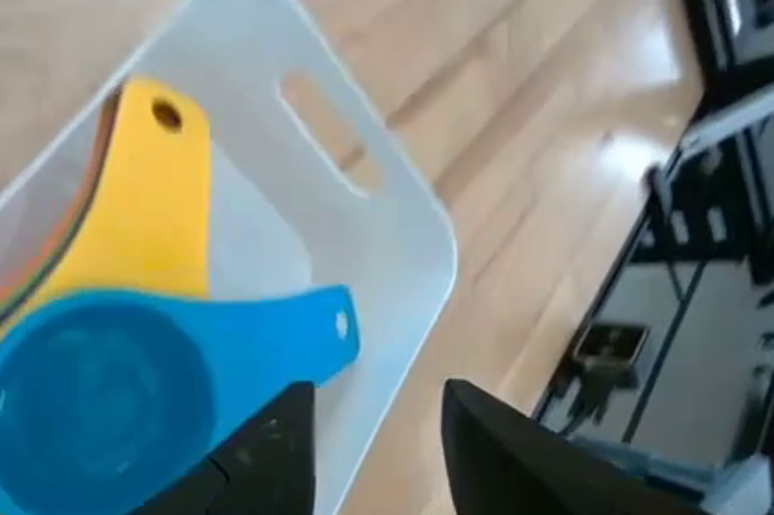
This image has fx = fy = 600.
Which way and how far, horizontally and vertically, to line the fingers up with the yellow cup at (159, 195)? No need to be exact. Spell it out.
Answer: two inches left, one inch up
